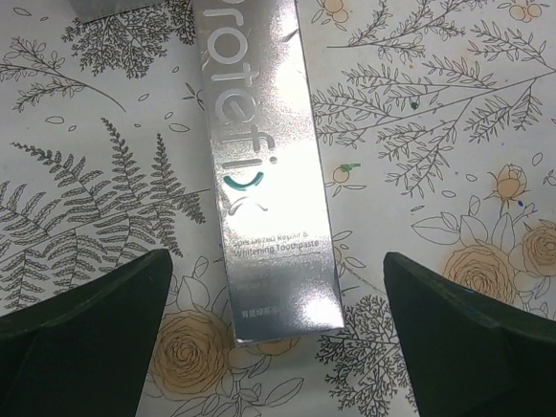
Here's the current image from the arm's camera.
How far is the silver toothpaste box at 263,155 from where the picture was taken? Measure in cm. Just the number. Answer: 14.9
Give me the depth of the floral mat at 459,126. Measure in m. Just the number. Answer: 0.198
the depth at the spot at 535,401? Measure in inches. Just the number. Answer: 2.4
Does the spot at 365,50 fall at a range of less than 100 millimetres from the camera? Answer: No
